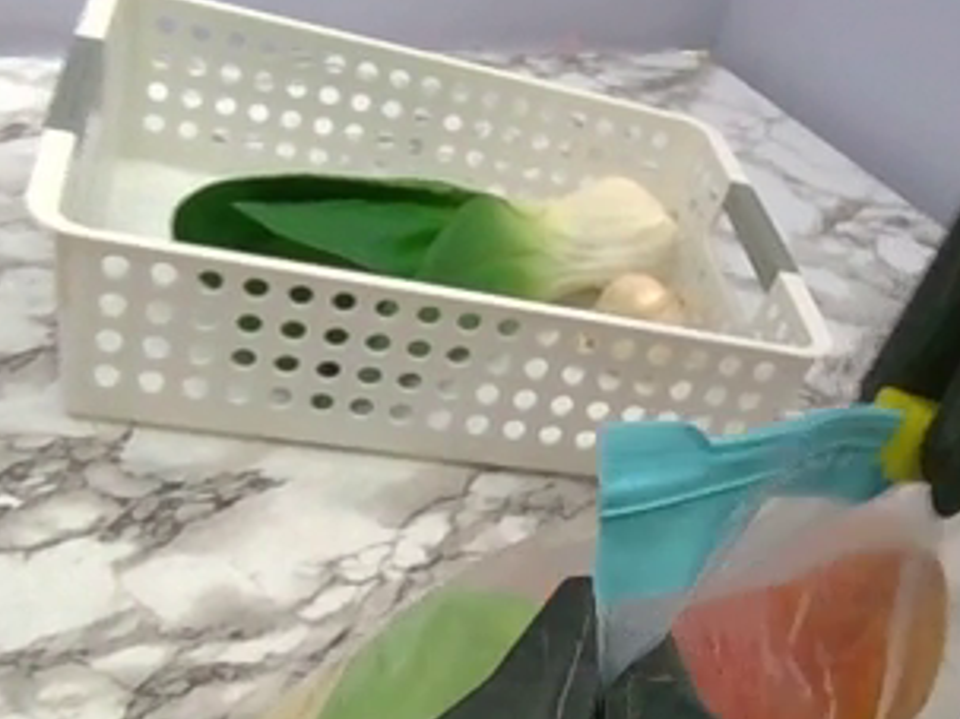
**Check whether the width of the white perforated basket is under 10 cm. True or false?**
false

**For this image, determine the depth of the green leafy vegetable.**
48.0 cm

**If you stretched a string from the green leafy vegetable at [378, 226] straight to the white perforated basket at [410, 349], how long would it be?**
6.1 cm

